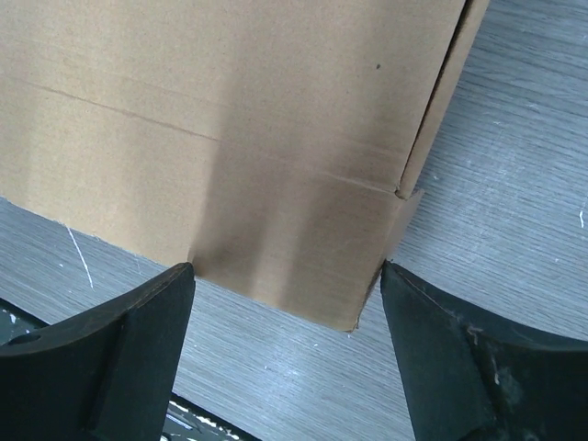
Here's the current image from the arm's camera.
does the tool need to go right to center on the box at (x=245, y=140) -> no
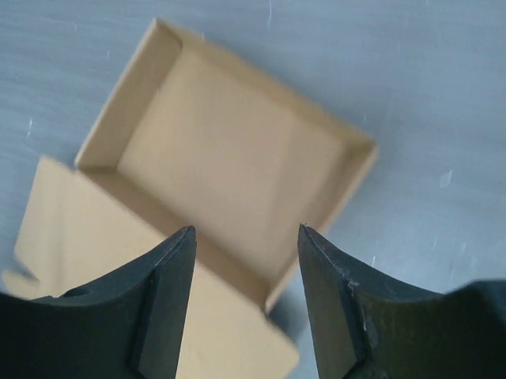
does the tool need to go right to center on the box at (x=199, y=142) -> no
